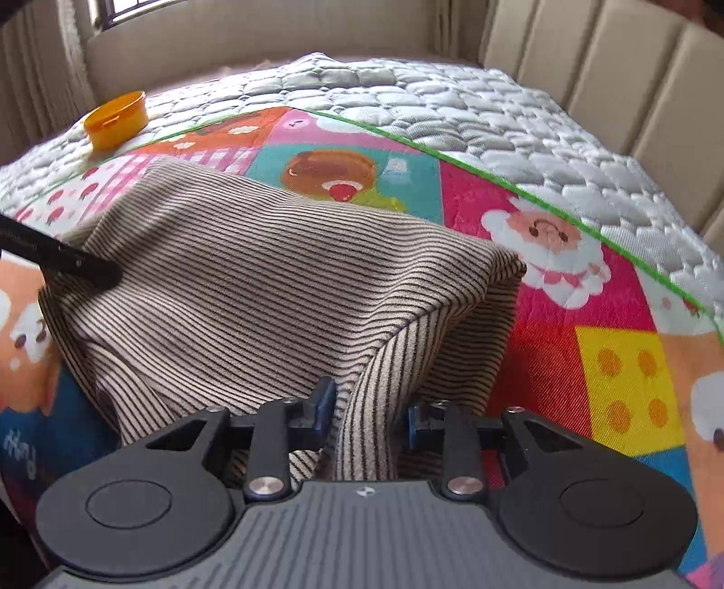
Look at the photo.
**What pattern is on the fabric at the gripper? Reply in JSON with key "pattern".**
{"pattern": "stripes"}

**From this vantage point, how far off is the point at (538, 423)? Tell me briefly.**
It's 80 millimeters away.

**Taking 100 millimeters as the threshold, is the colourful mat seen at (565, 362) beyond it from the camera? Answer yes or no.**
Yes.

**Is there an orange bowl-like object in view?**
Yes, at the upper left.

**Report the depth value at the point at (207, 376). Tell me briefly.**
Its depth is about 146 millimeters.

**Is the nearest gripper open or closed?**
Partly open, with fabric between its fingers.

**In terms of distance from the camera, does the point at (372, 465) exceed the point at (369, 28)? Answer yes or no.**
No.

